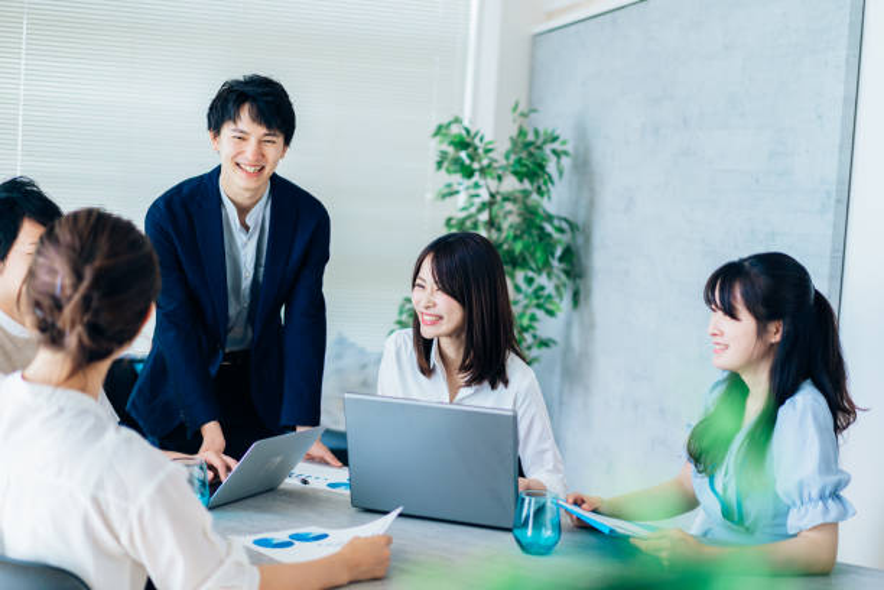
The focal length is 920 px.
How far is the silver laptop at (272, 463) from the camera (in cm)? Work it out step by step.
Opposite edges: (208, 507), (322, 427)
True size ≈ 27.6 cm
Size in pixels = √((322 - 208)² + (507 - 427)²) = 139 px
Distance from the camera = focal length · true size / size in pixels = 920 · 27.6 / 139 = 182.7 cm
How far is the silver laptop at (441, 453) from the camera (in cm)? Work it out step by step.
Opposite edges: (347, 452), (518, 472)
True size ≈ 31.9 cm
Size in pixels = √((518 - 347)² + (472 - 452)²) = 172 px
Distance from the camera = focal length · true size / size in pixels = 920 · 31.9 / 172 = 170.6 cm
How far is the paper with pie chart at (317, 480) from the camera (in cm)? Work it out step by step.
Opposite edges: (285, 480), (349, 490)
True size ≈ 14.8 cm
Size in pixels = √((349 - 285)² + (490 - 480)²) = 65 px
Distance from the camera = focal length · true size / size in pixels = 920 · 14.8 / 65 = 209.5 cm
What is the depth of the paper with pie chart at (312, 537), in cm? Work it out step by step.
Opposite edges: (242, 544), (400, 513)
True size ≈ 27.8 cm
Size in pixels = √((400 - 242)² + (544 - 513)²) = 161 px
Distance from the camera = focal length · true size / size in pixels = 920 · 27.8 / 161 = 158.9 cm
